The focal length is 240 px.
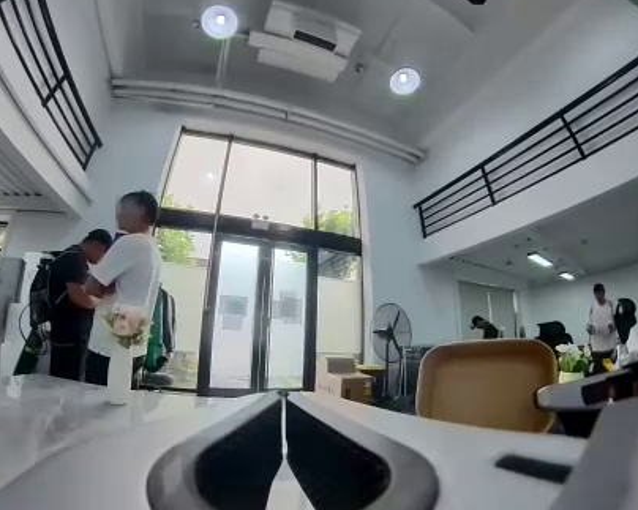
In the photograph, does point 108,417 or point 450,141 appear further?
point 450,141

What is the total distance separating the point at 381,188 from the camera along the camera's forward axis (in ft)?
14.868

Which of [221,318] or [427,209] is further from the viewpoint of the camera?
[427,209]

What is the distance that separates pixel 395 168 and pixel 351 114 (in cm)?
141.0

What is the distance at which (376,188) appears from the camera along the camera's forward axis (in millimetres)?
4480

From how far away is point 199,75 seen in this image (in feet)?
11.556

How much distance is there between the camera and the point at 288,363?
3.132 metres

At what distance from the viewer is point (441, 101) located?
430.5 cm

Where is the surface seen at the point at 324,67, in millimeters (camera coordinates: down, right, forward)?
(-2996, 182, 3354)

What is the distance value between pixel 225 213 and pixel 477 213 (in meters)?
3.899

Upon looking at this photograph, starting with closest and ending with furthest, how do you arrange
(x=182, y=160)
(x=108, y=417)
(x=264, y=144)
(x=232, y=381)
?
1. (x=108, y=417)
2. (x=232, y=381)
3. (x=182, y=160)
4. (x=264, y=144)

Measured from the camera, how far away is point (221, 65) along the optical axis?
121.30 inches

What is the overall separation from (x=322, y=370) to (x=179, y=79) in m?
5.348

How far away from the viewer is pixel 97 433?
27.3 cm

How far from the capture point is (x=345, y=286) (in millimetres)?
3908

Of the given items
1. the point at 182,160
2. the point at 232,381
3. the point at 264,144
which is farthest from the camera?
the point at 264,144

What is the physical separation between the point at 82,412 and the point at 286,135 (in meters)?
4.440

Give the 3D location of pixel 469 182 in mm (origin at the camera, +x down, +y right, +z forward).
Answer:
(-1258, 2590, 3819)

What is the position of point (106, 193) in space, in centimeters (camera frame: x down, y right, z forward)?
(-92.8, -284.5, 247.0)

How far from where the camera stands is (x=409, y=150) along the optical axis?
464.6 cm

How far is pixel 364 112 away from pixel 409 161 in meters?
1.396

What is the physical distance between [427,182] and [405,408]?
404.1 cm

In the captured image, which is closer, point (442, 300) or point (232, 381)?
point (232, 381)
